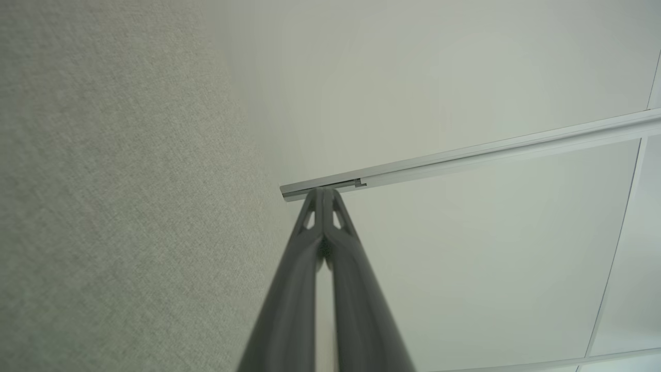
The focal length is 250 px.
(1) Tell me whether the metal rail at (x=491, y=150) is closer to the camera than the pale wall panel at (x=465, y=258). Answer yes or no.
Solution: yes
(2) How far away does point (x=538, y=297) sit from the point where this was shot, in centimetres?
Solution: 88.8
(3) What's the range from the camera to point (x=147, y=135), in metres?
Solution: 0.192
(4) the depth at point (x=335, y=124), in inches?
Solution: 27.0
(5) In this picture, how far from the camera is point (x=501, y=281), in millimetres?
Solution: 872
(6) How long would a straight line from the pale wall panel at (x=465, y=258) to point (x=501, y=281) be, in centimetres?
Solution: 17.9
